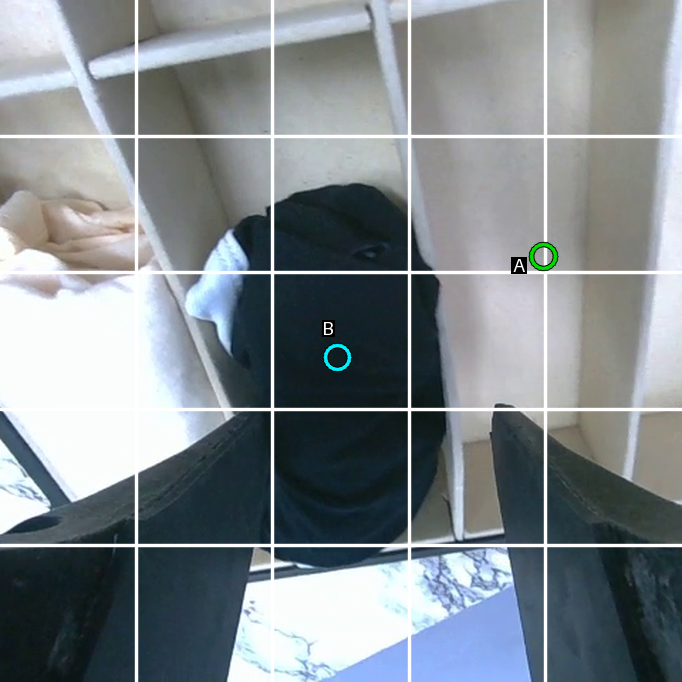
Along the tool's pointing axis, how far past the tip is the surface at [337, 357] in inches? 0.2
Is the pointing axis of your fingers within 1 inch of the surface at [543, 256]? No.
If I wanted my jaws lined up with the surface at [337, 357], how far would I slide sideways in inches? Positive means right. -0.4
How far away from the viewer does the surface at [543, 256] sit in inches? 7.3
